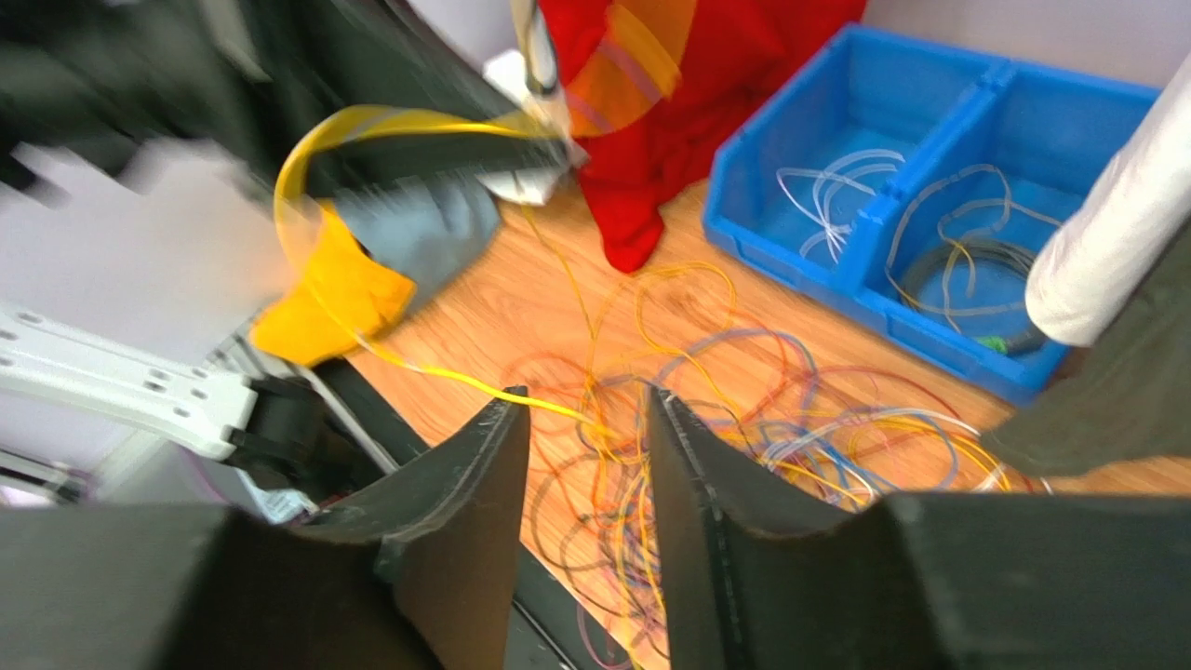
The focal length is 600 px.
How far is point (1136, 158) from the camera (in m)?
0.237
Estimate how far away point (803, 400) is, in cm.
51.1
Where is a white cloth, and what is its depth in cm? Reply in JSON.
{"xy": [1098, 257], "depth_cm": 26.5}
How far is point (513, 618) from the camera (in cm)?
49.3
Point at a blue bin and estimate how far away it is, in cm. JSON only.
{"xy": [956, 108], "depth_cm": 48.5}
